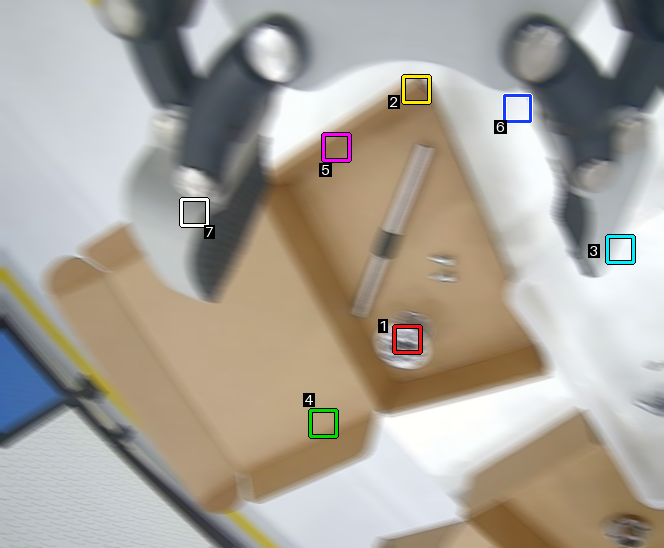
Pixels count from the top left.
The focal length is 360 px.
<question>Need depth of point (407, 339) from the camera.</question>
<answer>approx. 15.7 inches</answer>
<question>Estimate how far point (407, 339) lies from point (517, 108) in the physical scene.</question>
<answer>approx. 10.3 inches</answer>
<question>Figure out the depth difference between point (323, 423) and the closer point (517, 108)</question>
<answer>approx. 4.2 inches</answer>
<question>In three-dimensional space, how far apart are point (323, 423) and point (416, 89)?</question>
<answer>approx. 15.2 inches</answer>
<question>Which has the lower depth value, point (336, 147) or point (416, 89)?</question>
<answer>point (416, 89)</answer>
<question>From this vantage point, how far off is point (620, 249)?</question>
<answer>approx. 12.6 inches</answer>
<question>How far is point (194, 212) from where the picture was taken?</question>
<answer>approx. 3.4 inches</answer>
